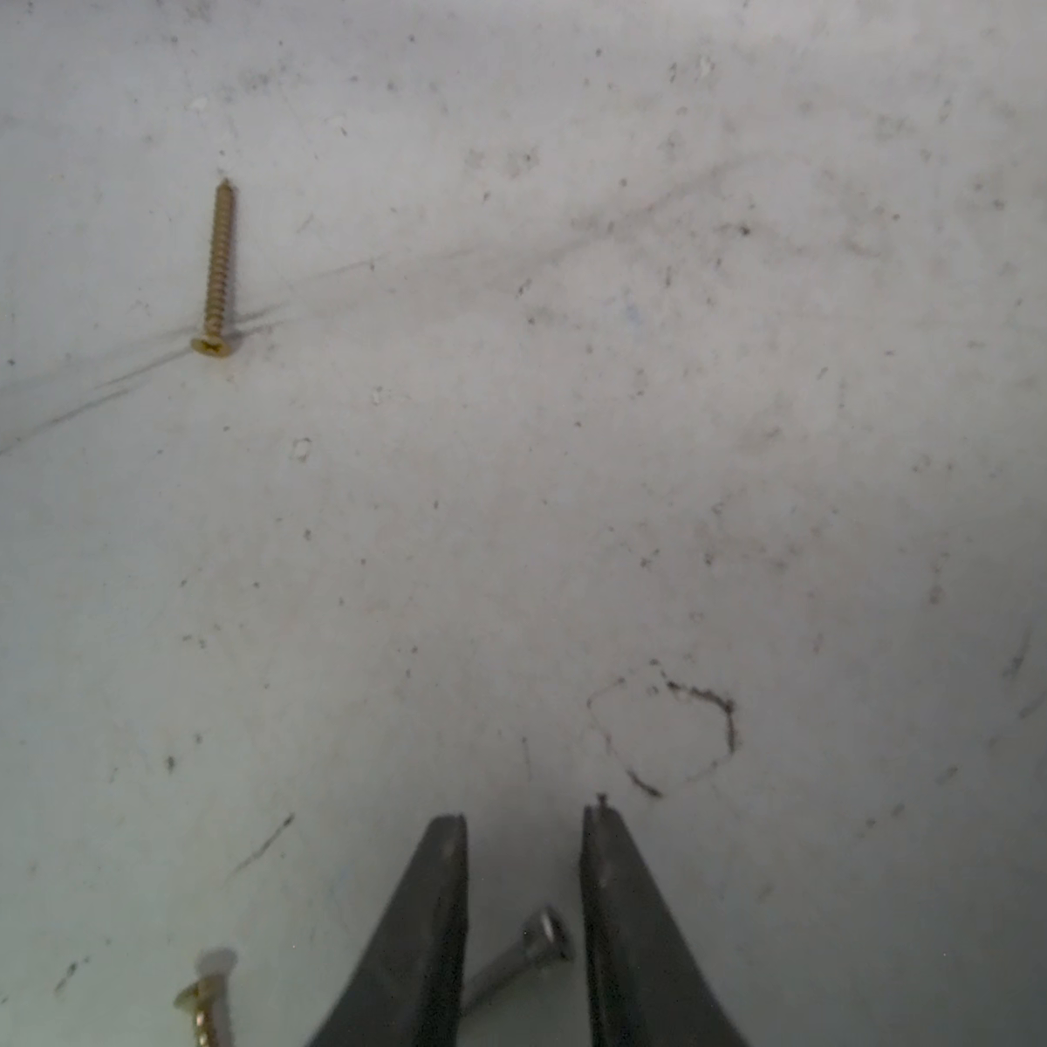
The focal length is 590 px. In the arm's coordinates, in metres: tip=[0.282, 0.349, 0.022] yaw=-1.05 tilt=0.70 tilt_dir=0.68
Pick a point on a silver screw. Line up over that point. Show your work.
Silver screw: pixel (530, 952)
Spot straight below the gripper: (516, 832)
Offset right in the image ≈ 0.002 m
Offset up in the image ≈ -0.017 m
Image right, in the arm's axes = (cos(yaw), sin(yaw)) = (cos(-1.05), sin(-1.05)) = (0.498, -0.867)
Image up, in the arm's axes = (-sin(yaw), cos(yaw)) = (0.867, 0.498)
Move = offset right × image right + offset up × image up = 0.002 × (0.498, -0.867) + (-0.017) × (0.867, 0.498) = (-0.014, -0.010) m
Target = tip + move = (0.282, 0.349) + (-0.014, -0.010) = (0.268, 0.339) m
Distance to move = √((-0.014)² + (-0.010)²) = 0.017 m
Lined up before moving (within 0.02 m)? 0.017 < 0.02, so yes
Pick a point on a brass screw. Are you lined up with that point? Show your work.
Brass screw: pixel (205, 1010)
Spot straight below the gripper: (516, 832)
Offset right in the image ≈ -0.052 m
Offset up in the image ≈ -0.027 m
Image right, in the arm's axes = (cos(yaw), sin(yaw)) = (cos(-1.05), sin(-1.05)) = (0.498, -0.867)
Image up, in the arm's axes = (-sin(yaw), cos(yaw)) = (0.867, 0.498)
Move = offset right × image right + offset up × image up = -0.052 × (0.498, -0.867) + (-0.027) × (0.867, 0.498) = (-0.049, 0.032) m
Target = tip + move = (0.282, 0.349) + (-0.049, 0.032) = (0.233, 0.381) m
Distance to move = √((-0.049)² + 0.032²) = 0.059 m
Lined up (within 0.02 m)? 0.059 ≥ 0.02, so no
